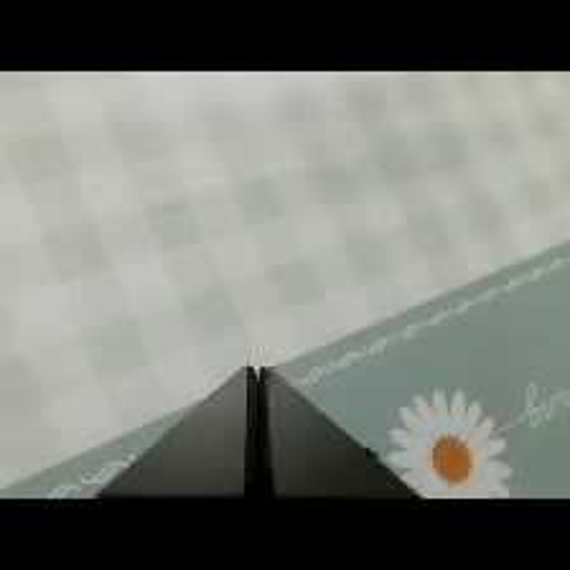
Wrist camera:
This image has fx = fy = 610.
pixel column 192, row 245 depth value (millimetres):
480
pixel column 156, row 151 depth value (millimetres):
488
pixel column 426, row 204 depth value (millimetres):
582
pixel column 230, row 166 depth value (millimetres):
512
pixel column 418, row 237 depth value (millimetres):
570
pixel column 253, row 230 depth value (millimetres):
505
